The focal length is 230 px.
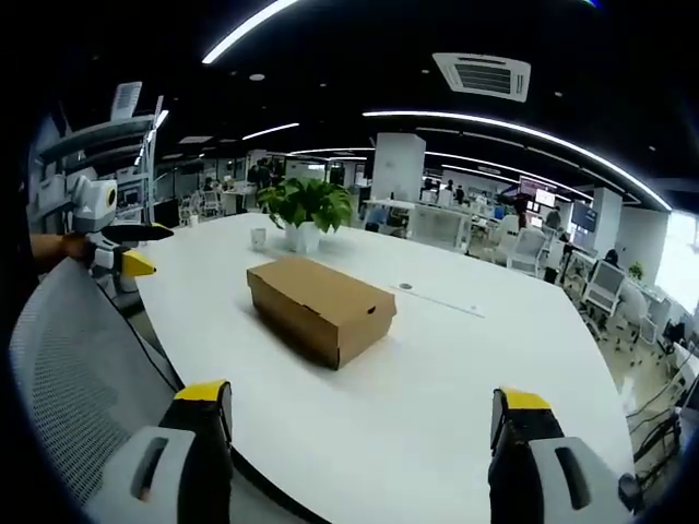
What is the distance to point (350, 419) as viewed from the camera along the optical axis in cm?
27.5

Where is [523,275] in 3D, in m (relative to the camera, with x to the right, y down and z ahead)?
(0.796, -0.022, 0.920)

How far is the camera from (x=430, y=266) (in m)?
0.88

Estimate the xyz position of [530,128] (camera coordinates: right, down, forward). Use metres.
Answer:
(2.968, -2.653, 2.523)

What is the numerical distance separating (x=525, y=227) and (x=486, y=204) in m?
3.56

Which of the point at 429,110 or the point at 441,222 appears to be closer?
the point at 441,222

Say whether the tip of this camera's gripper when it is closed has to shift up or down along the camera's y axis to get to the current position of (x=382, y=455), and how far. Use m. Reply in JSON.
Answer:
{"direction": "down", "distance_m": 0.163}

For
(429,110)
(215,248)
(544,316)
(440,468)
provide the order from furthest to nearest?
(429,110), (215,248), (544,316), (440,468)

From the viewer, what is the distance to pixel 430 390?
1.088ft

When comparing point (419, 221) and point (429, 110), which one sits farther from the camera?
point (429, 110)

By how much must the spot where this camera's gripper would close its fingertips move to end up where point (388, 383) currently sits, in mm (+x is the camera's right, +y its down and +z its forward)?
(34, 111, 215)

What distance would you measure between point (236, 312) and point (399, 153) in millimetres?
5922

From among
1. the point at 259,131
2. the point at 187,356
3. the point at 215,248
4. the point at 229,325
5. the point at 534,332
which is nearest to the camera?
the point at 187,356

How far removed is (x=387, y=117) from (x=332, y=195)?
4855mm

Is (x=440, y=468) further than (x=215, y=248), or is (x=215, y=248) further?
(x=215, y=248)

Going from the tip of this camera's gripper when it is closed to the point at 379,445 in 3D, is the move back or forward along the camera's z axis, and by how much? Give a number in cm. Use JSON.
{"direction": "forward", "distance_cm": 11.0}

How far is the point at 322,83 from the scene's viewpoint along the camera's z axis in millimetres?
2377

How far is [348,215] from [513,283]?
738mm

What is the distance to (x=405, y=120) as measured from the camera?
4.34 metres

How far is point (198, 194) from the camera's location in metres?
4.52

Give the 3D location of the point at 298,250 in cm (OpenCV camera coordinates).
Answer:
(-24.5, -11.8, 89.6)

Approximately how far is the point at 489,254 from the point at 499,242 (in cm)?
20.0

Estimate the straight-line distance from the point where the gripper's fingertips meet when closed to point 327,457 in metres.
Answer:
0.19

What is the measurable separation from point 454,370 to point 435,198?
585.2cm

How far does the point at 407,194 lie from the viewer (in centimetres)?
548.7

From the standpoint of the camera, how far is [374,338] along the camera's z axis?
1.388ft

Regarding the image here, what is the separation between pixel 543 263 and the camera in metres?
3.60
